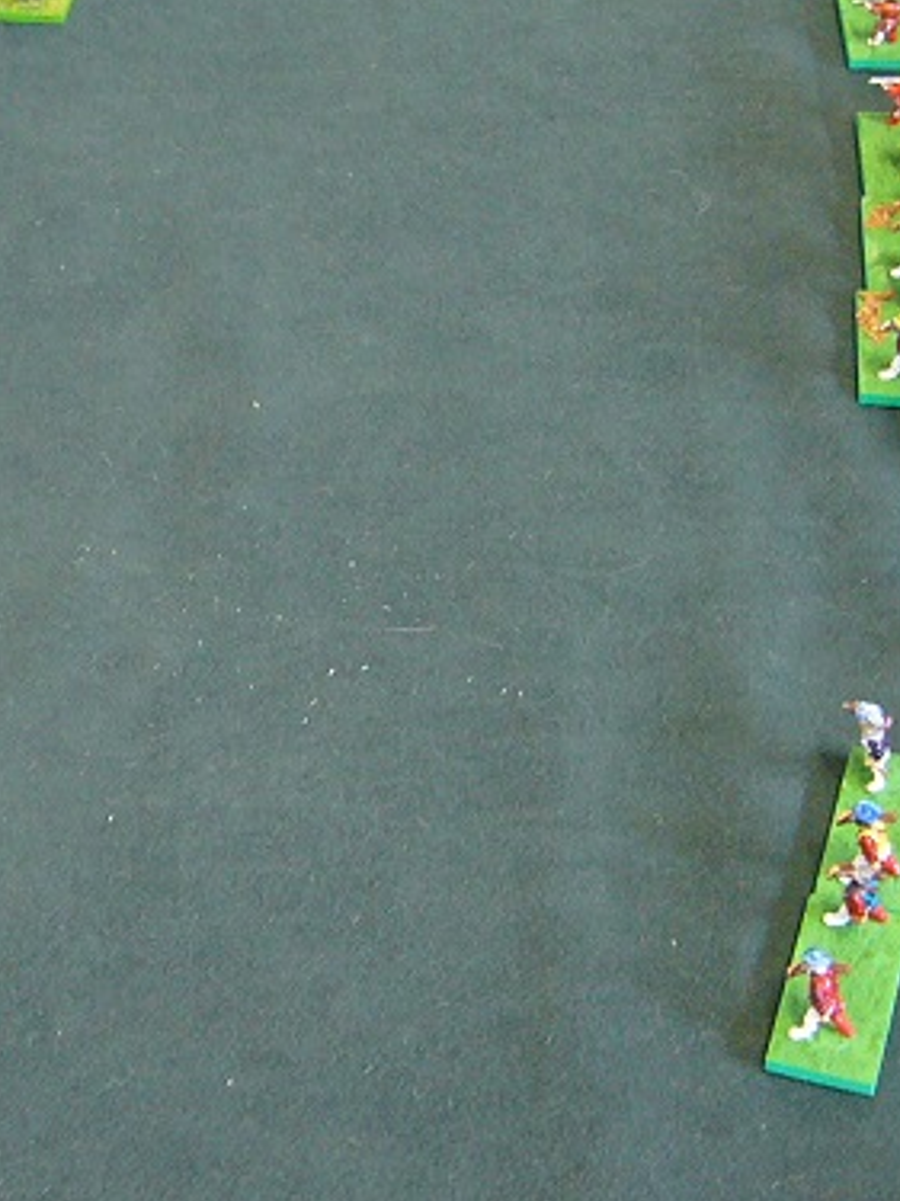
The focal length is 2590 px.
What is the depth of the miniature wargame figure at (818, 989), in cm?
46.6
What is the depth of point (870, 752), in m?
0.510
